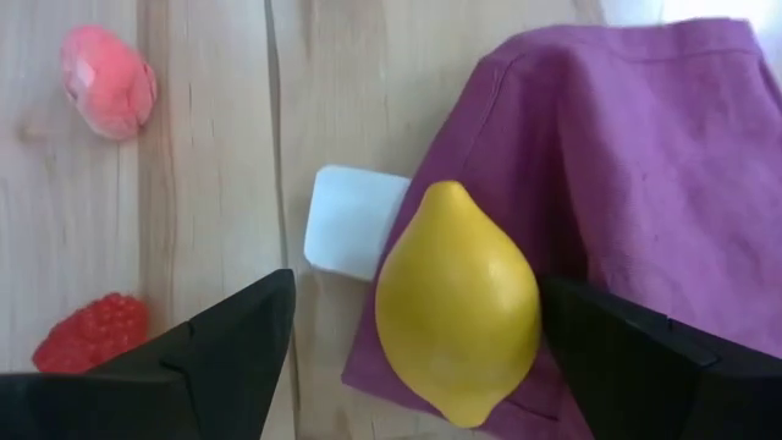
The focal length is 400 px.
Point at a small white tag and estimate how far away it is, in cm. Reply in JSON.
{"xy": [352, 225], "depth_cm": 12.9}
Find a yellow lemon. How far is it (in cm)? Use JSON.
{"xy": [456, 303], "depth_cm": 9.2}
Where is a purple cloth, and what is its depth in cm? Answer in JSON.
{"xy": [623, 159], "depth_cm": 10.1}
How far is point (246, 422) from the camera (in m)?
0.076
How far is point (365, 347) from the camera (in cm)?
12.0
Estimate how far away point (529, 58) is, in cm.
11.4
